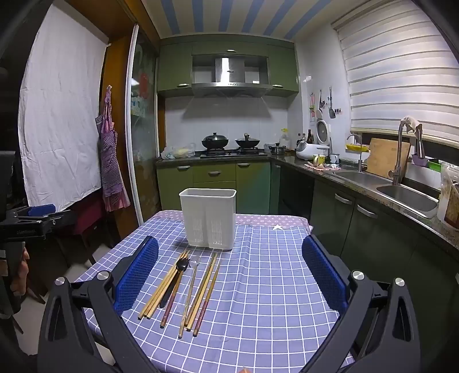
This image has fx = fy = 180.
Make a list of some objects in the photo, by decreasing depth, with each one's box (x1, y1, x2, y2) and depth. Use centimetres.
- black wok: [235, 133, 260, 148], 202.9 cm
- black wok: [201, 132, 228, 150], 198.0 cm
- stainless steel range hood: [192, 56, 273, 98], 185.6 cm
- white kitchen appliance: [296, 118, 331, 160], 156.5 cm
- stainless steel sink: [333, 171, 390, 187], 85.7 cm
- black spoon: [159, 258, 189, 308], 40.2 cm
- wooden chopstick: [187, 254, 217, 331], 30.1 cm

